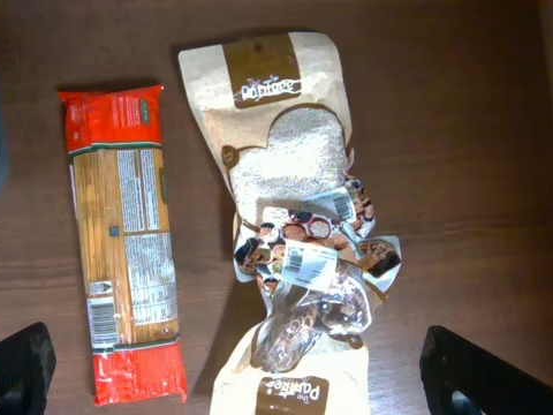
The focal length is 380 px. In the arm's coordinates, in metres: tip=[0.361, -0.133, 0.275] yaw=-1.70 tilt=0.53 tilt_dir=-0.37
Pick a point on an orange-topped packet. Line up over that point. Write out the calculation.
Orange-topped packet: at (112, 120)
Spot straight below the gripper: (199, 263)
Gap right in the image: about -0.083 m
Gap up in the image: about 0.131 m
Image right, in the arm's axes = (cos(yaw), sin(yaw)) = (cos(-1.70), sin(-1.70)) = (-0.129, -0.992)
Image up, in the arm's axes = (-sin(yaw), cos(yaw)) = (0.992, -0.129)
Move = gap right * image right + gap up * image up = -0.083 * (-0.129, -0.992) + 0.131 * (0.992, -0.129) = (0.141, 0.065) m
Target = tip + move = (0.361, -0.133) + (0.141, 0.065) = (0.502, -0.068) m
Distance to move = sqrt(0.141^2 + 0.065^2) = 0.155 m
Lined up before the move (within 0.02 m)? 0.155 >= 0.02, so no
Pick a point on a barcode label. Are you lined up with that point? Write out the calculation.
Barcode label: at (101, 321)
Spot straight below the gripper: (199, 263)
Gap right in the image: about -0.086 m
Gap up in the image: about -0.049 m
Image right, in the arm's axes = (cos(yaw), sin(yaw)) = (cos(-1.70), sin(-1.70)) = (-0.129, -0.992)
Image up, in the arm's axes = (-sin(yaw), cos(yaw)) = (0.992, -0.129)
Move = gap right * image right + gap up * image up = -0.086 * (-0.129, -0.992) + (-0.049) * (0.992, -0.129) = (-0.038, 0.092) m
Target = tip + move = (0.361, -0.133) + (-0.038, 0.092) = (0.323, -0.041) m
Distance to move = sqrt((-0.038)^2 + 0.092^2) = 0.100 m
Lined up (within 0.02 m)? 0.100 >= 0.02, so no
